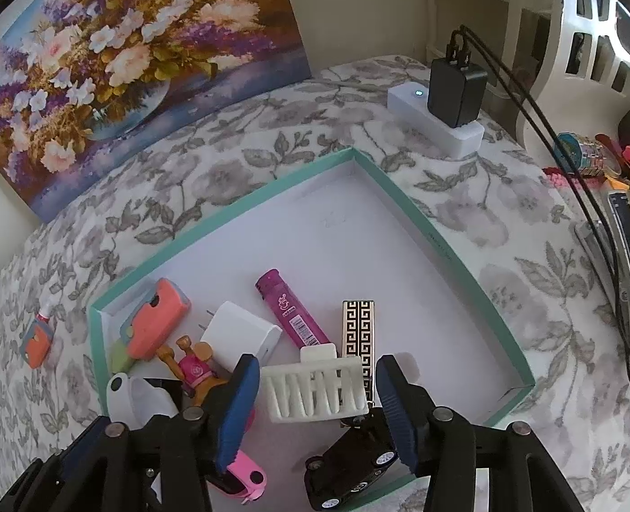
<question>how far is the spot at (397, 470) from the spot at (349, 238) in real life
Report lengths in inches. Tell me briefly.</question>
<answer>I get 6.7 inches.</answer>
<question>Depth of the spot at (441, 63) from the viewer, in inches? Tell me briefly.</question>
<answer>Close to 7.2 inches.</answer>
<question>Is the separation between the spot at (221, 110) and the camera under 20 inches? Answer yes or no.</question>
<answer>Yes</answer>
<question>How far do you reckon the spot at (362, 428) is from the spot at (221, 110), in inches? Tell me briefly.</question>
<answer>Best guess: 16.8 inches.</answer>
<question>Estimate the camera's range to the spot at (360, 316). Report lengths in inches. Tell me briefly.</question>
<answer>Looks like 6.7 inches.</answer>
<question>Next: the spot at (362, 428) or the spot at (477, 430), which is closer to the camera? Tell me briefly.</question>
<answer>The spot at (477, 430) sits closer.</answer>
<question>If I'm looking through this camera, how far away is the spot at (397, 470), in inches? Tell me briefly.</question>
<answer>About 5.2 inches from the camera.</answer>
